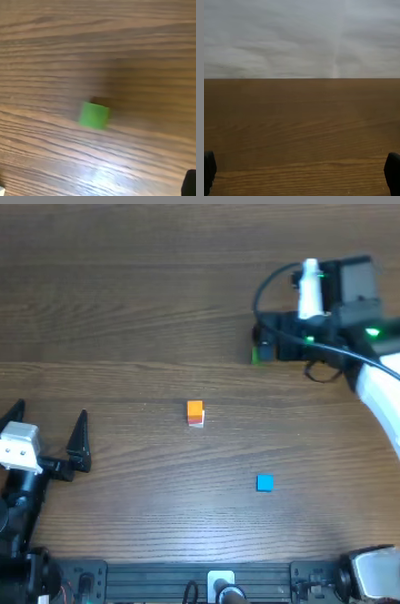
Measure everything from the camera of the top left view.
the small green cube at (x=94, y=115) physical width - 3.0 cm.
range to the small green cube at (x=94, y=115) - 24.5 cm.
